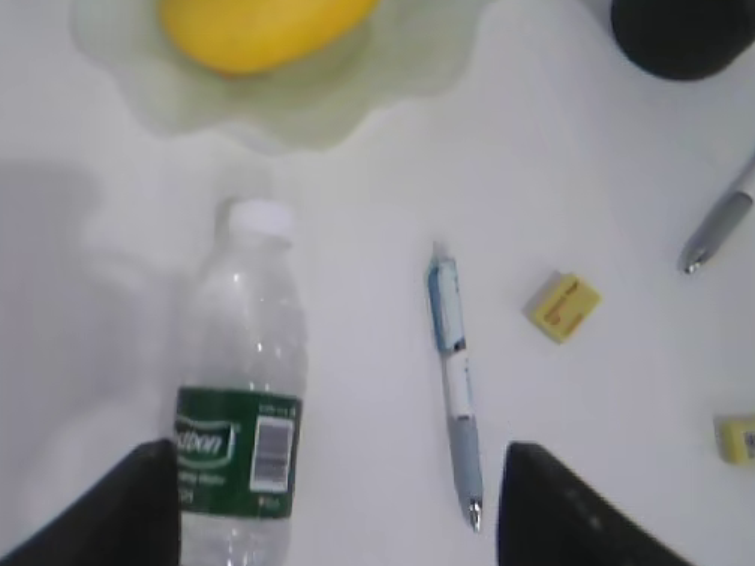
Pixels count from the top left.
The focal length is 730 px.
- Width across the eraser at (568, 301), please. Use millimeters. Tell me briefly.
- For the eraser at (568, 301), the width is 34 millimetres.
- Guess how far the pen at (442, 276) is from the lens. Use millimeters. Tell me briefly.
- The depth at the pen at (442, 276) is 377 millimetres.
